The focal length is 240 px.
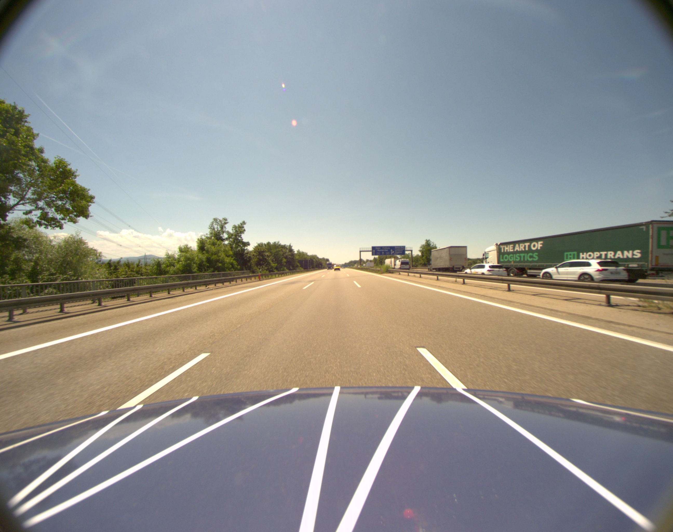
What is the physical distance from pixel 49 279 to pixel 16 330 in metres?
8.15

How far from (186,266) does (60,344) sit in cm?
2023

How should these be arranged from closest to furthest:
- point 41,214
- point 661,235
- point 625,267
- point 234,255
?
point 625,267 < point 661,235 < point 41,214 < point 234,255

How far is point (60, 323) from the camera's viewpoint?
773 cm

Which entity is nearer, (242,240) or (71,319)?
(71,319)

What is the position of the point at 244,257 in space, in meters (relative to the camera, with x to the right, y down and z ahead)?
(-14.64, -1.75, 37.28)

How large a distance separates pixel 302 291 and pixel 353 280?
976cm

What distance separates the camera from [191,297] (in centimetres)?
1388

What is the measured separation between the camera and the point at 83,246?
60.1 ft

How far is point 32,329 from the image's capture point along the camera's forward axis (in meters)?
7.02

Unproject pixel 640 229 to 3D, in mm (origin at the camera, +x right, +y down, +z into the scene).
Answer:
(19122, -2475, 14950)

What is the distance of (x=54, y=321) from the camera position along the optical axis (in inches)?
306

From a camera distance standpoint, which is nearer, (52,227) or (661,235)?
(661,235)

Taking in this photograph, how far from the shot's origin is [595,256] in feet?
57.4

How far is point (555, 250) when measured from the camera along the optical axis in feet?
67.8

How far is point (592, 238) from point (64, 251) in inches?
1541

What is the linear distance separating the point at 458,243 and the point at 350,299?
2470 centimetres

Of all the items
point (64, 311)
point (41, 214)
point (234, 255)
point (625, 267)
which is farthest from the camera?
point (234, 255)

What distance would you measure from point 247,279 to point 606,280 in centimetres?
2817

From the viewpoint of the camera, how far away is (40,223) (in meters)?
14.8

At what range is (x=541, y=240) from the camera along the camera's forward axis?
22055mm

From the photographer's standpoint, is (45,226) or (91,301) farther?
(45,226)

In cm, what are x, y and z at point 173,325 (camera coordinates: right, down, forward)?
(-490, 168, 705)
